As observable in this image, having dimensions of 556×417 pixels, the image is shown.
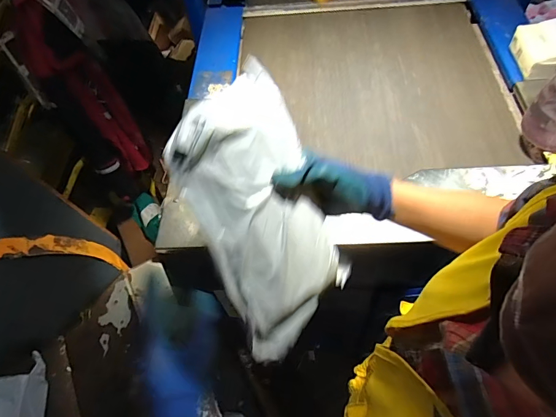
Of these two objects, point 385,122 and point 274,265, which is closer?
point 274,265

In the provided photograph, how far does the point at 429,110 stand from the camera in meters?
0.86

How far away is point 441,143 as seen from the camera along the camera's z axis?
0.82 m

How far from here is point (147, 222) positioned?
1.68 meters

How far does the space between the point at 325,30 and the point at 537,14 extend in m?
1.10

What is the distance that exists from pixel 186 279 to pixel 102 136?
821 millimetres

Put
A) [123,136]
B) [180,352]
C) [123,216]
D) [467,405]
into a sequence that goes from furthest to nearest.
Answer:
[123,216] > [123,136] > [180,352] > [467,405]

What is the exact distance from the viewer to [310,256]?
1.646 feet

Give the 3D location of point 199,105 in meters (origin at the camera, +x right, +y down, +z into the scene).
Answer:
(-0.095, -0.125, 0.469)

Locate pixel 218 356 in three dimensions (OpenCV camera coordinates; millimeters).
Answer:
(-205, 513, 1329)

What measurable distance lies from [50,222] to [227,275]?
3.966 feet

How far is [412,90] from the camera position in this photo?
89.3 cm

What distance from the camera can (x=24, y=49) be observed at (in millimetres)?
1068

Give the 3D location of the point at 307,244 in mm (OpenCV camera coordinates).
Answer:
(38, 48, 501)

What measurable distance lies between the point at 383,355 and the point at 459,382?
0.14 m

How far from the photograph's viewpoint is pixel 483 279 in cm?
31.8

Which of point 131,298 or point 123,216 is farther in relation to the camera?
point 123,216

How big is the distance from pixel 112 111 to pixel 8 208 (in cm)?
47.2

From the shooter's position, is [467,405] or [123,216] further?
[123,216]

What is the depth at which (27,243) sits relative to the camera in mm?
560

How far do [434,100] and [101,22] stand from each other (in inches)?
59.31

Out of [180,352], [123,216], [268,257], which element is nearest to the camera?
[180,352]

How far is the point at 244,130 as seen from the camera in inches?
18.37
